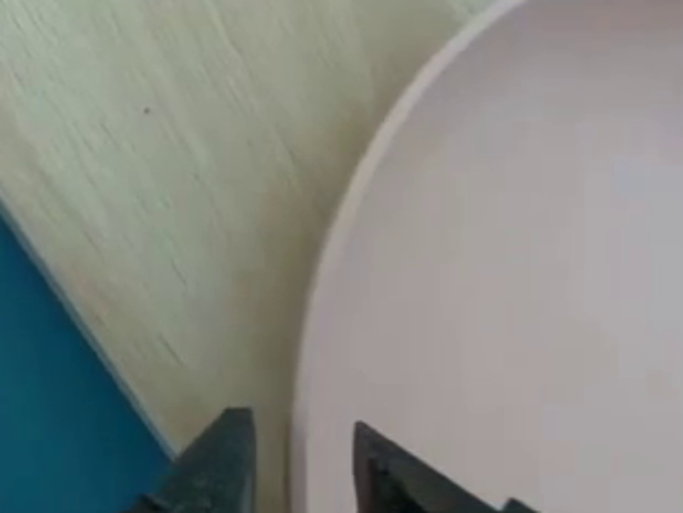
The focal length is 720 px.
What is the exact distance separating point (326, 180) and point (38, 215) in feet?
0.192

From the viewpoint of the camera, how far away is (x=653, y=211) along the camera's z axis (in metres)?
0.185

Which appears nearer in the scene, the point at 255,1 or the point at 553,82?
the point at 255,1

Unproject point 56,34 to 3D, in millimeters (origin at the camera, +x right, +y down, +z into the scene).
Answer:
(-52, -40, 125)

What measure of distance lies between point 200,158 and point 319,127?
0.027 meters

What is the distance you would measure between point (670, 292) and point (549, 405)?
0.044 metres

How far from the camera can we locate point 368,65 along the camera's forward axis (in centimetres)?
15.8

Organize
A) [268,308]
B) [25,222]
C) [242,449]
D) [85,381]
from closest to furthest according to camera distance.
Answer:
[242,449] < [25,222] < [268,308] < [85,381]

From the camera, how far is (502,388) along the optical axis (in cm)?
16.4

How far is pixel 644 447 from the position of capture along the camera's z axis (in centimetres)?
18.1

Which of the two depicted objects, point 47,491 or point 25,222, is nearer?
point 25,222

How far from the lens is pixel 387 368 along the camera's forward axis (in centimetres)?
14.7

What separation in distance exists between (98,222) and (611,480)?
132 millimetres

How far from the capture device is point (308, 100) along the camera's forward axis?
0.493 feet

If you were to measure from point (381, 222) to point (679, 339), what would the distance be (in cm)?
8.9

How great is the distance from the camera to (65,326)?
0.164m

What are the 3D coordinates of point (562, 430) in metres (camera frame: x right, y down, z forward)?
(0.050, 0.040, 0.171)

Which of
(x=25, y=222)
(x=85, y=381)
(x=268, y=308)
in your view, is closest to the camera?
(x=25, y=222)

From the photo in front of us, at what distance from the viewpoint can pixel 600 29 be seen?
0.168 m

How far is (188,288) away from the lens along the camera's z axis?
0.132 m

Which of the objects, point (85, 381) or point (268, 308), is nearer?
point (268, 308)

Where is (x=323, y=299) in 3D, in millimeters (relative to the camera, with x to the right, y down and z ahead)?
(-4, 8, 130)

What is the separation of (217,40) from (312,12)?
0.074 feet
